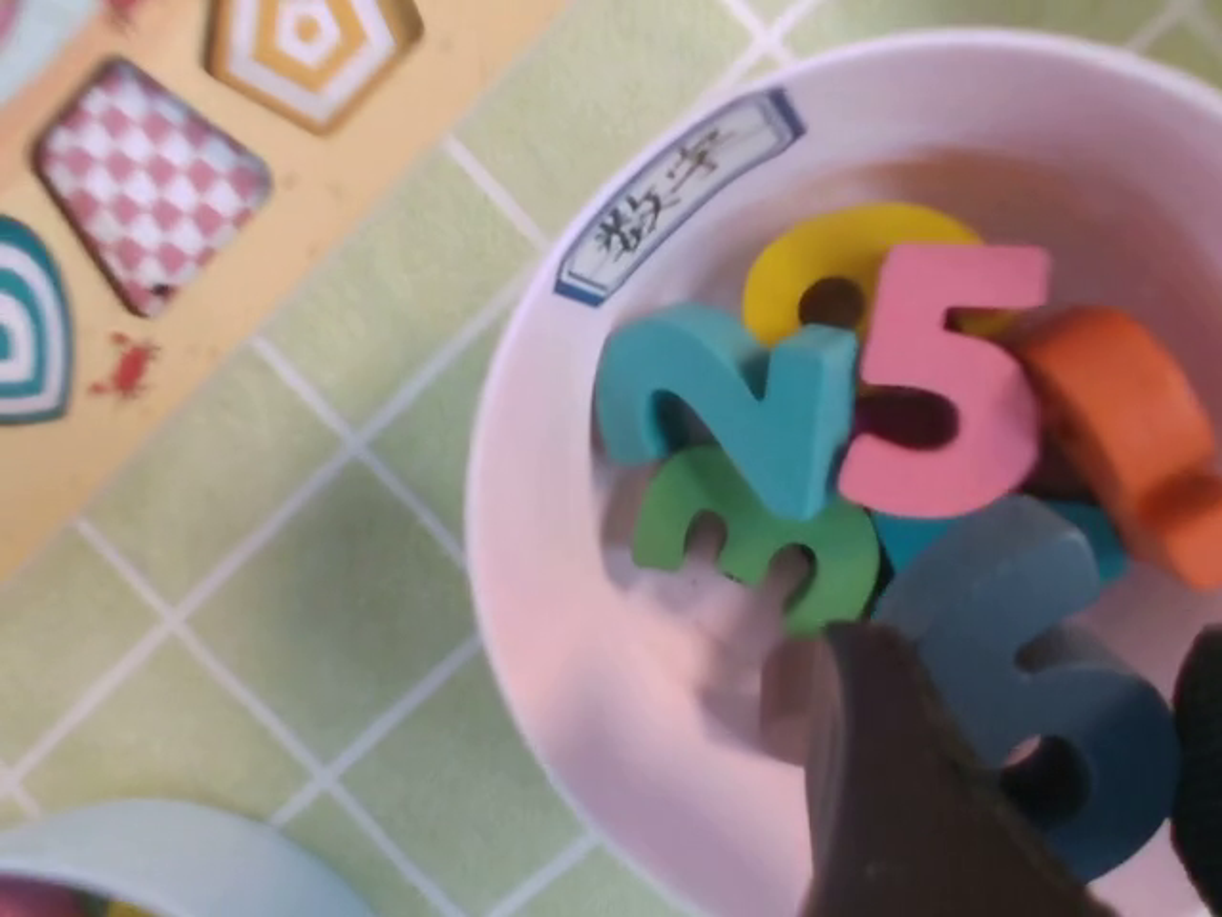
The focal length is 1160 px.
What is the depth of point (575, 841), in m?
0.214
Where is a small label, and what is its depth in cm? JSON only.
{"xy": [678, 191], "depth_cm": 16.0}
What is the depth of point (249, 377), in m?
0.209
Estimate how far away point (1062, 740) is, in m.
0.120
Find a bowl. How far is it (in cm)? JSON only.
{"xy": [518, 497], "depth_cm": 17.0}
